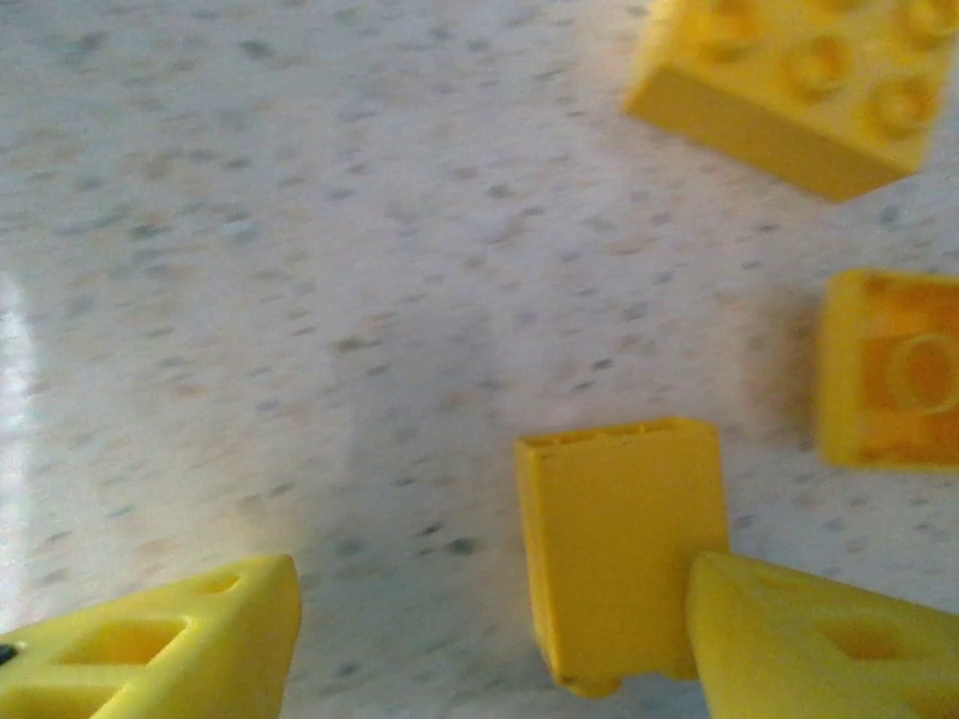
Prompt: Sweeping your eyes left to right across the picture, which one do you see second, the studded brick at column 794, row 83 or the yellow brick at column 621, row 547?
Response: the studded brick

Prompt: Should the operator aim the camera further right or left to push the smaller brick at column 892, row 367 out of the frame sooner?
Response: left

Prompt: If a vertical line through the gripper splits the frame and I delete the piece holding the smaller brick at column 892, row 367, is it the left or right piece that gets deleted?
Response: right

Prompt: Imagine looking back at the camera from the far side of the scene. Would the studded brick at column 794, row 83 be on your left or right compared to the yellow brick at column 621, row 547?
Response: left

